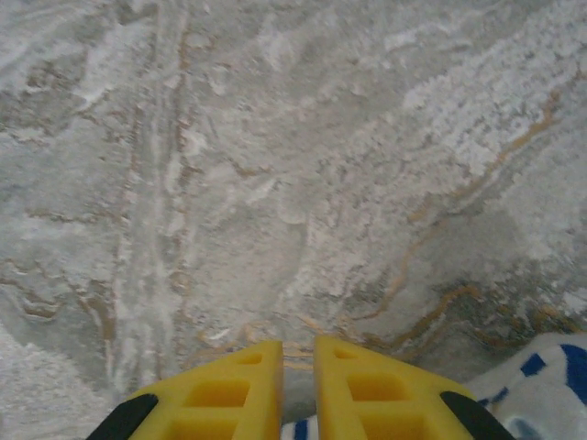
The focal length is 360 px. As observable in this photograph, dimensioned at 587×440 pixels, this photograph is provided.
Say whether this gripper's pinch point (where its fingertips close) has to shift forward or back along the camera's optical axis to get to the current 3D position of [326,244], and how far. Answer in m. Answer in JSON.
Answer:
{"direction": "forward", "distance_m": 0.032}

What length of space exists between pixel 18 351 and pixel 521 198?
244mm

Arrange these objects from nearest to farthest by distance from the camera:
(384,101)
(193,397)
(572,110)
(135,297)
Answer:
(193,397)
(572,110)
(384,101)
(135,297)

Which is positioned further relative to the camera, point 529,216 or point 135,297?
point 135,297

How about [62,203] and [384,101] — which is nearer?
[384,101]

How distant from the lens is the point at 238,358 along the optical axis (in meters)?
0.080

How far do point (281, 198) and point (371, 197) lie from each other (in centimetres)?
3.3

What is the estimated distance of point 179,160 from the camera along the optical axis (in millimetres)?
154

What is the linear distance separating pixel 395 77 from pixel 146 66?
116 millimetres

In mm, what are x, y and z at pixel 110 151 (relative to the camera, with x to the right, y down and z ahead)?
(-89, -33, 172)

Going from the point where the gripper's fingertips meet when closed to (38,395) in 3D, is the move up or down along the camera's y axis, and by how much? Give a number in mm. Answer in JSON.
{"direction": "down", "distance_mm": 54}

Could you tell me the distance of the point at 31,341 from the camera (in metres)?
0.187

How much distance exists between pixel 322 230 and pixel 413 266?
33 millimetres

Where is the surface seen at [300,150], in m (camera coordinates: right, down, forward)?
(0.002, -0.026, 0.131)

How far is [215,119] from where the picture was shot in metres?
0.148

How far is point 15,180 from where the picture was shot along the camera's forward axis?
202 millimetres

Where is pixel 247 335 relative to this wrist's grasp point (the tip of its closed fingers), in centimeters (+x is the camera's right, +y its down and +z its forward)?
(-1.9, 0.8, 4.2)

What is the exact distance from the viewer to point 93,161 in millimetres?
176

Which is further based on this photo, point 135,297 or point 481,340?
point 135,297

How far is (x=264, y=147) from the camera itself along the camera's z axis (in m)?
0.138

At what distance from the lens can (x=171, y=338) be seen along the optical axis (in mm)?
150

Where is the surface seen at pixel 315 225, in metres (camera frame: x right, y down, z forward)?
(0.007, 0.002, 0.127)

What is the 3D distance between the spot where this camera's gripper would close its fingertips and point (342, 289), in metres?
0.034

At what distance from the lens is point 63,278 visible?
7.08 inches

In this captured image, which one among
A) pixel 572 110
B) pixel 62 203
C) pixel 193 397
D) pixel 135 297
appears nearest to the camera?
pixel 193 397

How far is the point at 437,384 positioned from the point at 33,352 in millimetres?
206

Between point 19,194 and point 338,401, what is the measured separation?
21.8 centimetres
